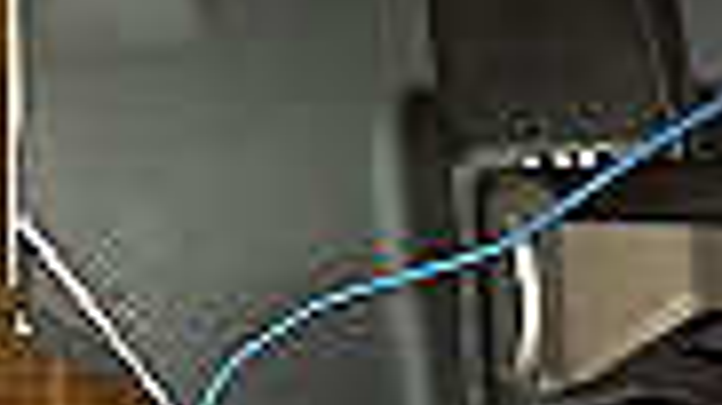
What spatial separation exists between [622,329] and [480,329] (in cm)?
9.7

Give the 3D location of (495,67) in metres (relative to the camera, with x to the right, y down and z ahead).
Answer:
(0.089, -0.089, 0.465)

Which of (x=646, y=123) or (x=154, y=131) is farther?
(x=646, y=123)

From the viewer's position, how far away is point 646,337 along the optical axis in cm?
27.5

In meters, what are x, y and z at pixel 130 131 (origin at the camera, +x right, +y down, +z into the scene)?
(-0.117, -0.038, 0.391)

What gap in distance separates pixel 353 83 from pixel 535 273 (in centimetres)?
15.6

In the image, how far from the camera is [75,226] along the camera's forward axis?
1.253 feet

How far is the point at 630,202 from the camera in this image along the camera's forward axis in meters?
0.345

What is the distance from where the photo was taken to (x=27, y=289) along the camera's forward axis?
15.37 inches

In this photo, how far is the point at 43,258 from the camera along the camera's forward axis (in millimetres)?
376

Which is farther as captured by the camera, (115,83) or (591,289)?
(115,83)

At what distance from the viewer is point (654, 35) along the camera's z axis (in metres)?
0.494

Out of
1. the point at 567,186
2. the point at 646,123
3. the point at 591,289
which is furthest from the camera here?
the point at 646,123

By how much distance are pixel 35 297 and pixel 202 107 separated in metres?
0.125

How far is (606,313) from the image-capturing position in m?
0.293

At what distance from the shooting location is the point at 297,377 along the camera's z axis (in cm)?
38.3

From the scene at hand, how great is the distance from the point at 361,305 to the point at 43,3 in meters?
0.223

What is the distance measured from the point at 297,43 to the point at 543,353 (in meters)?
0.216

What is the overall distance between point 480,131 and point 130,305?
223mm

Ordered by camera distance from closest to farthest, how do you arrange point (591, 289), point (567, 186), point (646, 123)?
point (591, 289) → point (567, 186) → point (646, 123)

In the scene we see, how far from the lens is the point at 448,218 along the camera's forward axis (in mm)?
381

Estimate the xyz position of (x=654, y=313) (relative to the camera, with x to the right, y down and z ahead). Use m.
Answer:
(0.113, 0.043, 0.268)
